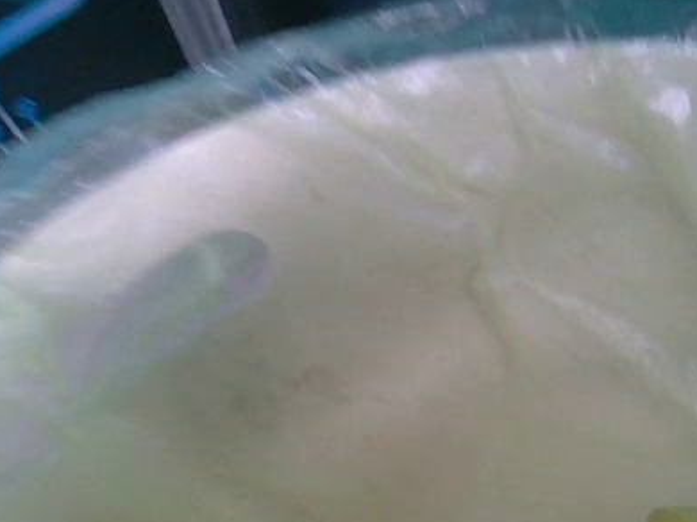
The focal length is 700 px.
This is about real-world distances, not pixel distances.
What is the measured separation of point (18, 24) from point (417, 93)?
511 millimetres

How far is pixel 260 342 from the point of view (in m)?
0.19

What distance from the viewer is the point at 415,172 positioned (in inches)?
6.46

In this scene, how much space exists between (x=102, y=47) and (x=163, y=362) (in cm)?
49.8

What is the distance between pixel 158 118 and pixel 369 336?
0.281ft

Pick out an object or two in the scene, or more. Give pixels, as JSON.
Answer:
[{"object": "thin plastic bag", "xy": [563, 294]}]

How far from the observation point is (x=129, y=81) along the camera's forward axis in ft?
2.08

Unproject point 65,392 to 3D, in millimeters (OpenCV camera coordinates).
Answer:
(-72, 33, 170)

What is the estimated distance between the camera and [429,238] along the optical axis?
17.7cm

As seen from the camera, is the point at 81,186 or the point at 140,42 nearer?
the point at 81,186

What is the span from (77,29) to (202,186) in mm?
499

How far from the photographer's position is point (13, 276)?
149 millimetres

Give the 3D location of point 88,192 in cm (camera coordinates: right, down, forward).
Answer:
(-5.7, -1.5, 14.9)

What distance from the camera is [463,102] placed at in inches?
6.04

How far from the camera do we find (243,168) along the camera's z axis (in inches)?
6.24

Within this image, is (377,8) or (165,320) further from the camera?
(377,8)

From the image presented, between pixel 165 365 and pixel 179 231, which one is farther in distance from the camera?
pixel 165 365

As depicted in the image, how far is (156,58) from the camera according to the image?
25.12 inches
